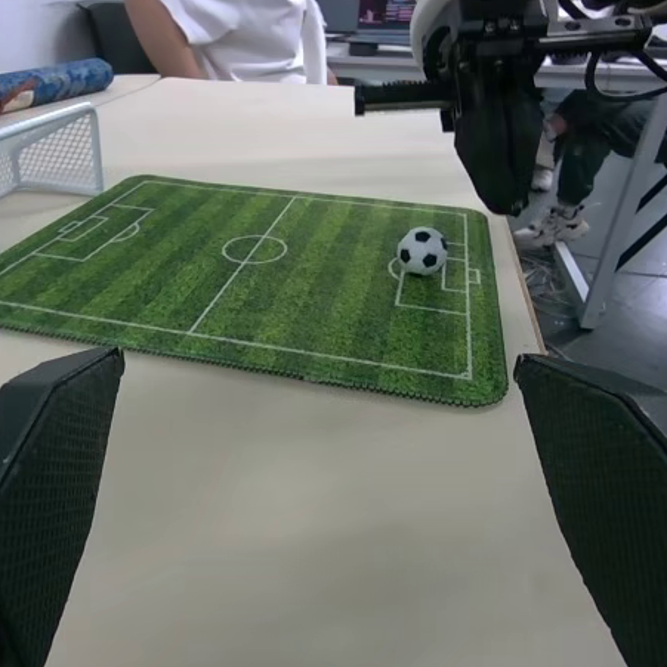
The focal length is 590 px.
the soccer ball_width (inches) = 0.9
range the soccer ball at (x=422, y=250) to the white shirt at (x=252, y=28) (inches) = 43.0
